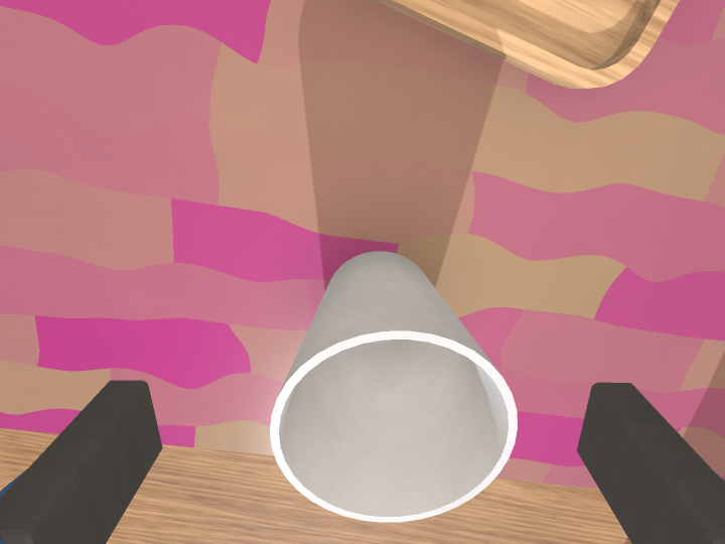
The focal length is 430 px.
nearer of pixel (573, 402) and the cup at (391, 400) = the cup at (391, 400)
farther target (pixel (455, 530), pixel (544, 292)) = pixel (455, 530)
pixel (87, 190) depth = 21.2 cm
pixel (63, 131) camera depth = 20.1 cm
